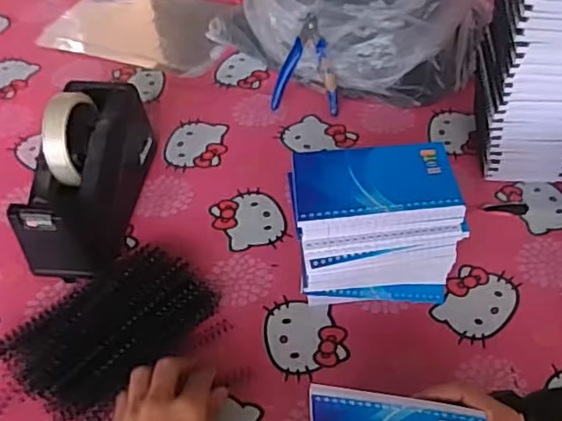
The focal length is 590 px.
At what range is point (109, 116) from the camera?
0.649 metres

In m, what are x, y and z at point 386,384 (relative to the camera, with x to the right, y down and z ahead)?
(0.097, 0.158, 0.506)

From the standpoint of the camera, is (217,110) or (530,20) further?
(217,110)

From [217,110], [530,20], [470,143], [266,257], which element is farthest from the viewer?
[217,110]

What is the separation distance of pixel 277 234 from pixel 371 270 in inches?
6.25

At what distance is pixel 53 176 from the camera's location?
61.6cm

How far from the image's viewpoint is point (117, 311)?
548mm

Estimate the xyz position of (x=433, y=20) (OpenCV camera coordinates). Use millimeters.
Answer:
(188, -224, 714)

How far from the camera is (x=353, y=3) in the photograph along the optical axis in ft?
2.290

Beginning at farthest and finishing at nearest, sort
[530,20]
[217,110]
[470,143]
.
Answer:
1. [217,110]
2. [470,143]
3. [530,20]

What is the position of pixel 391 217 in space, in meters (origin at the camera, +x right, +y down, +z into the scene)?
(0.090, 0.008, 0.458)

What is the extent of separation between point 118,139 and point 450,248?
362 mm

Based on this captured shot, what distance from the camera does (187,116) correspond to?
31.11 inches

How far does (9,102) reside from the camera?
0.843m

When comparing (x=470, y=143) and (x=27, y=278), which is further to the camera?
(x=470, y=143)

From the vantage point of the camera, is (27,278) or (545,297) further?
(27,278)

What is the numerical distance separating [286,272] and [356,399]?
0.652 ft

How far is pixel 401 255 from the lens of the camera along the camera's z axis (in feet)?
1.605

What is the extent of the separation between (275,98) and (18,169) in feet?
1.047

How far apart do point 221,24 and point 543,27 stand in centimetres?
47.6

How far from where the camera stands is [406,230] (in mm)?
470

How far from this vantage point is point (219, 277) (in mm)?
605

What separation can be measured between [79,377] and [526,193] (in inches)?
19.52
